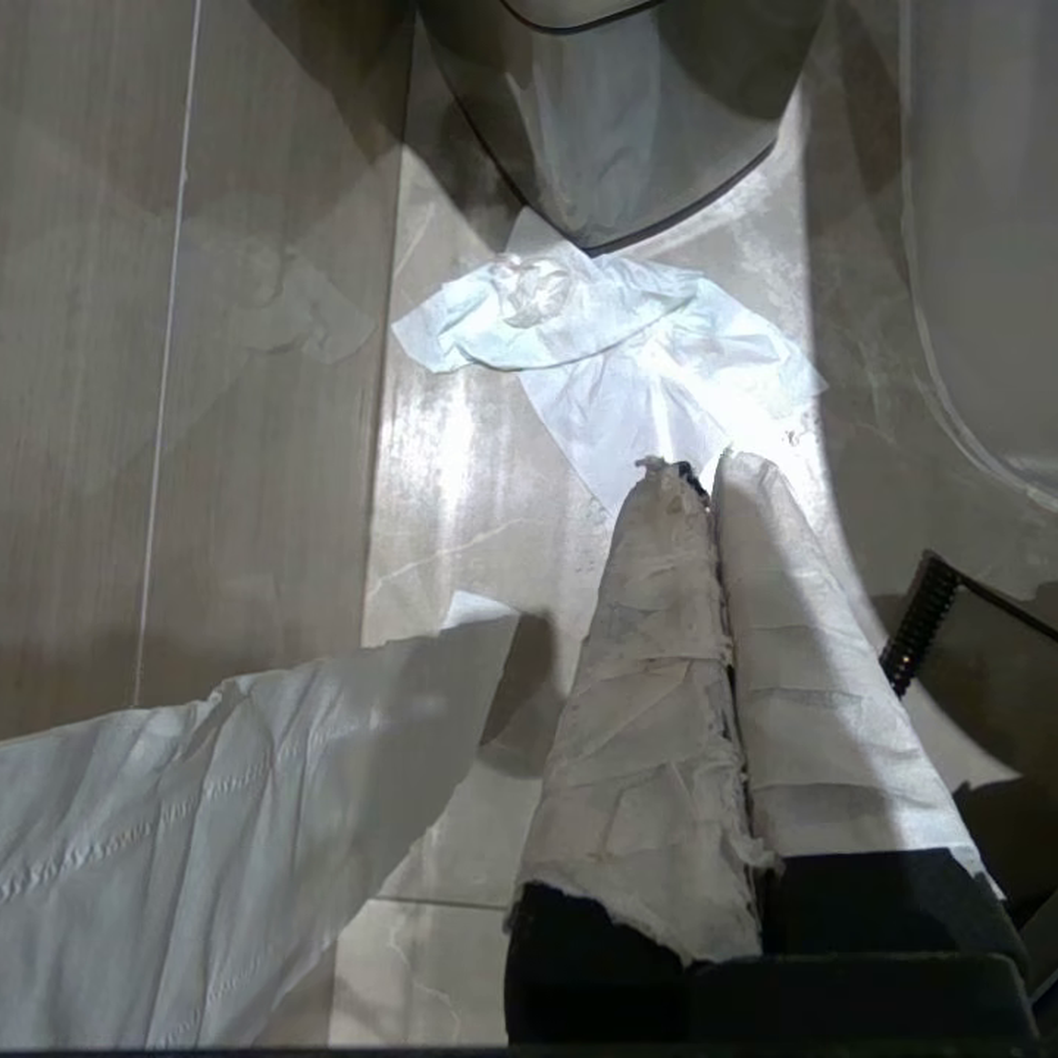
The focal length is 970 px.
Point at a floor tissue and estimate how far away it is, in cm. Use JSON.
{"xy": [616, 354], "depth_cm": 61.8}
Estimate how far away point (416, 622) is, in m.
0.618
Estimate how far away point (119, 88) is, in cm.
30.9
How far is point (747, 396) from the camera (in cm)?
61.9
